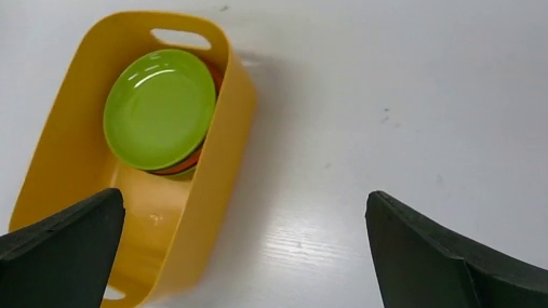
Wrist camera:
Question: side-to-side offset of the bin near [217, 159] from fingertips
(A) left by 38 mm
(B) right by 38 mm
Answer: (A)

